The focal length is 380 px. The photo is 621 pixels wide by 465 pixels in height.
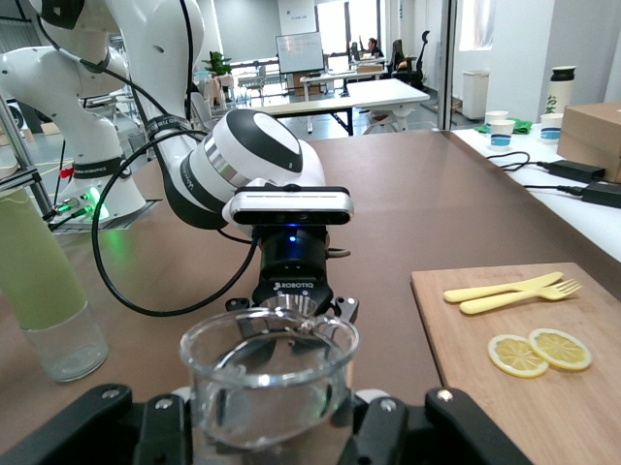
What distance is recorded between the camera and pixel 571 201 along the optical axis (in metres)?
0.790

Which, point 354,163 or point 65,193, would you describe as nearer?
point 65,193

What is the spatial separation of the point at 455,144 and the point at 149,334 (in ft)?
3.676

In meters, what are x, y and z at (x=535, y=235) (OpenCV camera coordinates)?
(0.397, 0.003, 0.665)

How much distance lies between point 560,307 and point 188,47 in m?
0.559

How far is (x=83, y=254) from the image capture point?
78.1cm

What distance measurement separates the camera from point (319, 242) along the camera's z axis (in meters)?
0.326

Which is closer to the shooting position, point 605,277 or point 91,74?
point 605,277

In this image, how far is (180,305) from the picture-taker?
0.582 m

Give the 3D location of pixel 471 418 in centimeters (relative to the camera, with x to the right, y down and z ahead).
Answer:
(4.4, 5.2, 10.5)

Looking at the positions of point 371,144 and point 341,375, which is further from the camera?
point 371,144

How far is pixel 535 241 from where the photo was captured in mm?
648

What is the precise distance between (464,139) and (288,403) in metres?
1.389

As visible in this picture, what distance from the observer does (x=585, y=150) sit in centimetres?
94.2

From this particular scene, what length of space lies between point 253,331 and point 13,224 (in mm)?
372

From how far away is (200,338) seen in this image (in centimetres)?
13.2

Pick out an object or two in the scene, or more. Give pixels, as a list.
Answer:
- clear glass cup (270,374)

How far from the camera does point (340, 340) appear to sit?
0.140 m
